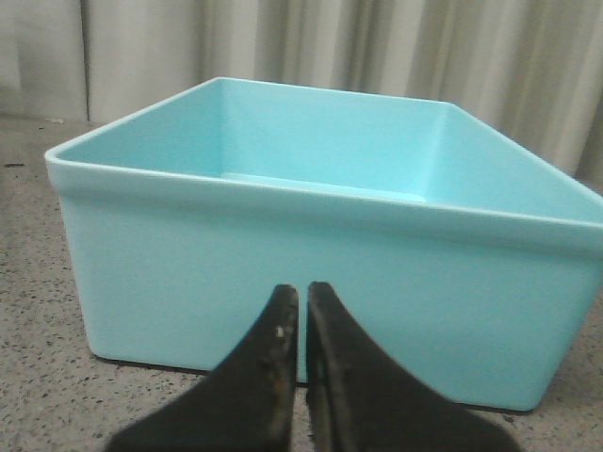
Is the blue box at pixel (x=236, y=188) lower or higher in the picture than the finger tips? higher
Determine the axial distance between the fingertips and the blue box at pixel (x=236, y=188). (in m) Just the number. 0.075
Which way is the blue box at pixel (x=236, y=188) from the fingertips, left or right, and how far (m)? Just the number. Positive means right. -0.024
